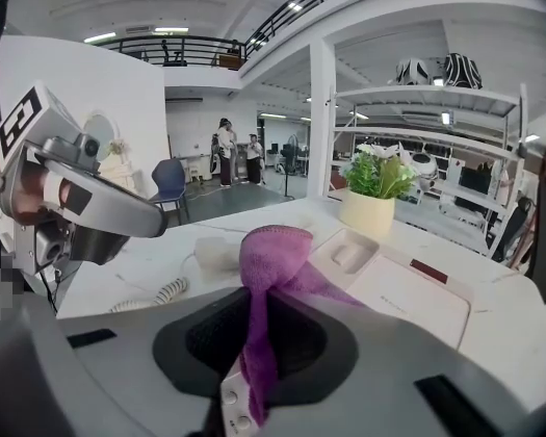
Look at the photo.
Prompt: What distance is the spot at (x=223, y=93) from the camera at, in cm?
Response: approximately 333.4 cm

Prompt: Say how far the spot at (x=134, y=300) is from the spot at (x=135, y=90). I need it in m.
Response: approximately 2.429 m

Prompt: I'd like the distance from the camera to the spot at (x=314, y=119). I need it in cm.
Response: approximately 178.8 cm

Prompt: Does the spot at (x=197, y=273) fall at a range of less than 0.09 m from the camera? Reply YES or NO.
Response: NO

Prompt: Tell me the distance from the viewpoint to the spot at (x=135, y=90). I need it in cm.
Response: approximately 113.4 cm

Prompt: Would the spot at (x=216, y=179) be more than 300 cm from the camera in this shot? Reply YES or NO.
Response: YES

